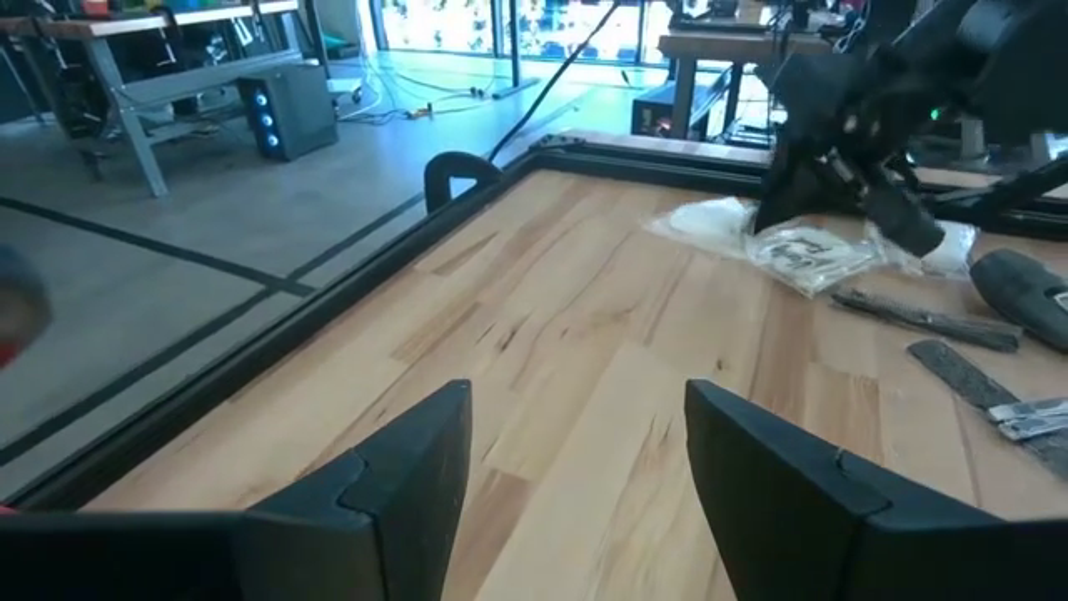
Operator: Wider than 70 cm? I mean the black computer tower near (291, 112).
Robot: no
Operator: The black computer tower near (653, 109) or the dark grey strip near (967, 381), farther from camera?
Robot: black computer tower
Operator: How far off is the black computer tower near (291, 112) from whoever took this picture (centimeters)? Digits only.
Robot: 338.7
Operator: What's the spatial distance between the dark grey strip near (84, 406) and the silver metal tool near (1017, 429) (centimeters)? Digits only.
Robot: 211.5
